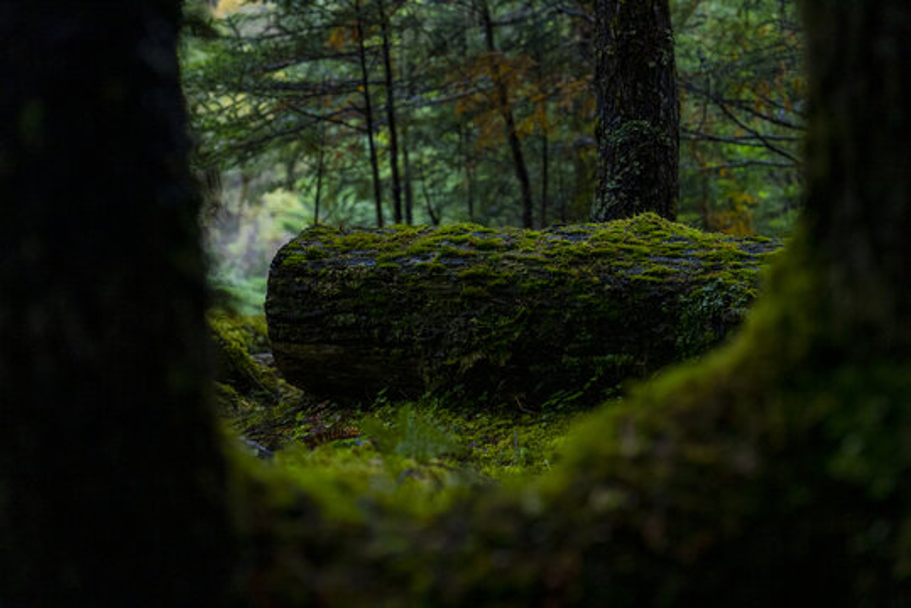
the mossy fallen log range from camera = 8 ft
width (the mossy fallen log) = 2 ft
